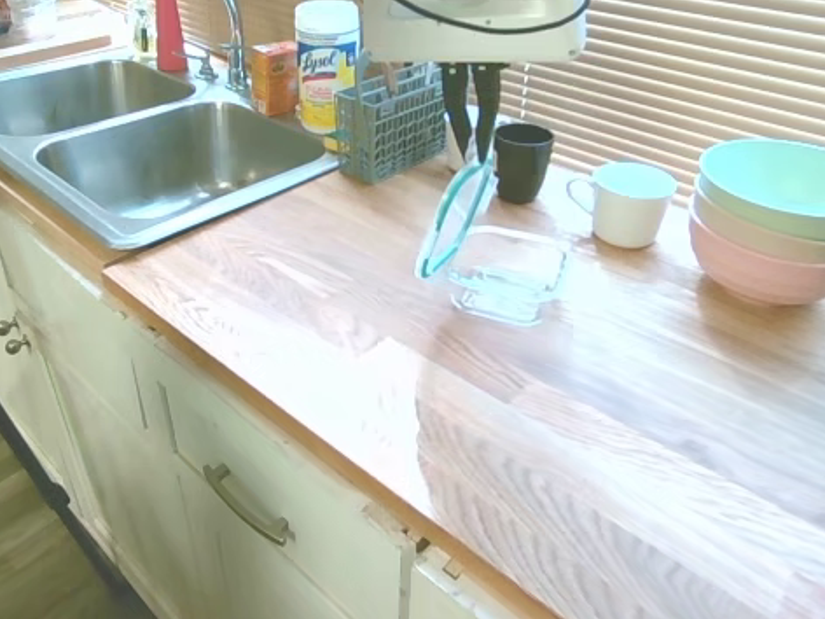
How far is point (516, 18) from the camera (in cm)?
56.9
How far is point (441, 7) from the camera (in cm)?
59.5
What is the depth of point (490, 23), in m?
0.580
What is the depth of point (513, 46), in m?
0.580
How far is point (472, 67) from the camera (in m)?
0.611
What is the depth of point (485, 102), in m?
0.621
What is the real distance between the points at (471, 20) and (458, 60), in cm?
4.0
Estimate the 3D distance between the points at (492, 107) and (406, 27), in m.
0.106
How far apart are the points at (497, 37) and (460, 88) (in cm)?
6.1
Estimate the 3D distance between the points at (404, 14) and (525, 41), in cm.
11.2
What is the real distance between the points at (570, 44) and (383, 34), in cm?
16.9
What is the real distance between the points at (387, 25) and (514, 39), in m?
0.119
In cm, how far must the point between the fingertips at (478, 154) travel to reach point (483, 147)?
1.9
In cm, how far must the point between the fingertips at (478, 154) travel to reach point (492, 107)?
5.4
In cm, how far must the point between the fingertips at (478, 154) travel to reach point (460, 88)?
7.0
